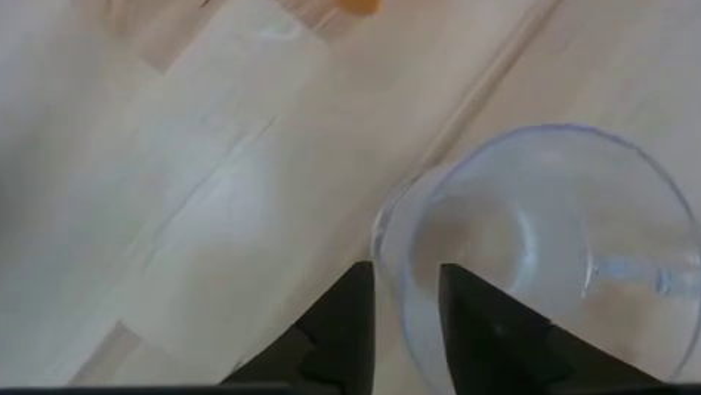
**Give me the range from the camera to the point at (24, 364).
a. 31 centimetres
b. 6 centimetres
c. 18 centimetres
d. 10 centimetres**
c. 18 centimetres

**What is the depth value of the point at (663, 200)?
a. 19 centimetres
b. 12 centimetres
c. 7 centimetres
d. 33 centimetres**
a. 19 centimetres

**Distance, the point at (8, 34) to the point at (24, 364)?
a. 23 centimetres
b. 43 centimetres
c. 12 centimetres
d. 6 centimetres**
c. 12 centimetres

**Based on this photo, what's the distance between the point at (652, 86) and the point at (663, 200)?
a. 5 centimetres
b. 10 centimetres**
a. 5 centimetres

**Based on this photo, what's the distance between the point at (664, 330) and the point at (370, 18)?
a. 35 centimetres
b. 71 centimetres
c. 18 centimetres**
c. 18 centimetres

**how far away is the point at (652, 86) from the camera in this shot
a. 142 centimetres
b. 38 centimetres
c. 19 centimetres
d. 73 centimetres**
c. 19 centimetres

**please estimate depth for the point at (664, 330)
a. 7 centimetres
b. 4 centimetres
c. 19 centimetres
d. 12 centimetres**
c. 19 centimetres

